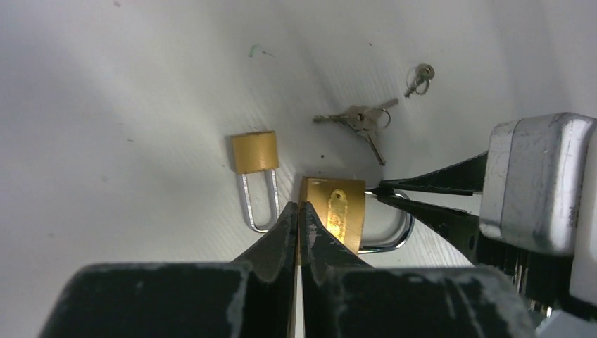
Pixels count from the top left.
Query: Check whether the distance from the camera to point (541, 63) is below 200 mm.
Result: no
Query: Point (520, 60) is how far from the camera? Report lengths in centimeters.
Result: 30.4
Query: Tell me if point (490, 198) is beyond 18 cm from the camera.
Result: no
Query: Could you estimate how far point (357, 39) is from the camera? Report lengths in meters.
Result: 0.233
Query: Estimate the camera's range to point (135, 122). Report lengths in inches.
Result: 7.3
